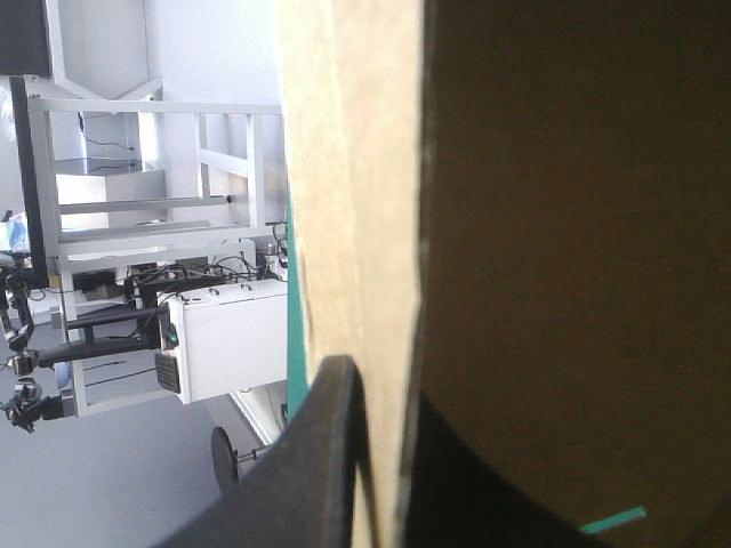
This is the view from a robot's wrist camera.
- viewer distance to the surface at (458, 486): 0.2 ft.
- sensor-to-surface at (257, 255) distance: 9.3 ft.
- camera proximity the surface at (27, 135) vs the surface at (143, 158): The surface at (27, 135).
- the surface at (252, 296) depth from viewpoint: 7.8 ft.
